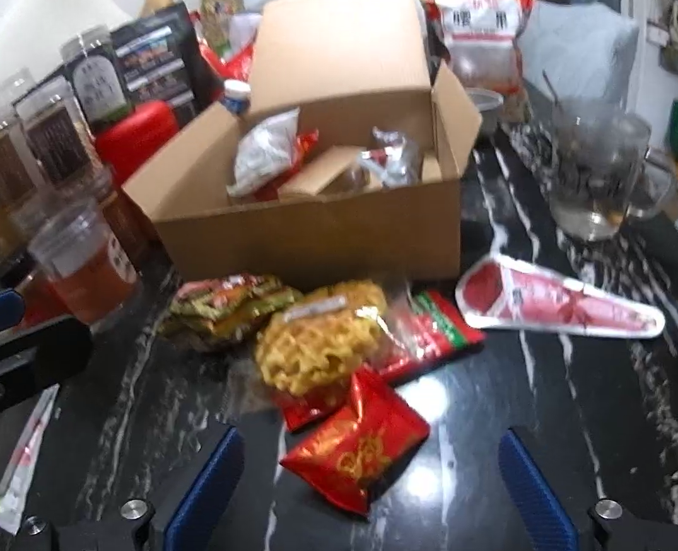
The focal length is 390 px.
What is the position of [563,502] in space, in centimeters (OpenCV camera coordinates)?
(4.9, 4.9, 6.4)

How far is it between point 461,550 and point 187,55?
1.904 feet

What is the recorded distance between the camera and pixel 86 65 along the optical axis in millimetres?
295

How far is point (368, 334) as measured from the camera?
0.21m

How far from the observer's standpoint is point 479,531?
6.03 inches

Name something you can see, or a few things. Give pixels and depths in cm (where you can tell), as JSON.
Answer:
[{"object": "waffle packet", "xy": [316, 347], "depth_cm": 21.4}, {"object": "green-brown packet", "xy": [226, 309], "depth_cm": 23.6}, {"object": "red cone packet", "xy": [557, 304], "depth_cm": 23.7}, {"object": "open cardboard box", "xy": [316, 238], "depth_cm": 27.2}, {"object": "glass mug", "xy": [600, 174]}]

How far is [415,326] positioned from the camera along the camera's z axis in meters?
0.25

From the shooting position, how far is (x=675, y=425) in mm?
157

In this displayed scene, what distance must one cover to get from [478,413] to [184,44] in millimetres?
533

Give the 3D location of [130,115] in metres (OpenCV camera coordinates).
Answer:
(-0.229, -0.180, 0.358)

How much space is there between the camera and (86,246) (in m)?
0.30

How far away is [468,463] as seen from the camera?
0.599ft

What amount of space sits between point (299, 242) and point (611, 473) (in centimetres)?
25.1

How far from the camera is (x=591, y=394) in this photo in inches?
7.56

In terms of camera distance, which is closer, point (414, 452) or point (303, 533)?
point (303, 533)

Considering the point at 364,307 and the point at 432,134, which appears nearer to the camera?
the point at 364,307

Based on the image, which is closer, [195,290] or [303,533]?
[303,533]
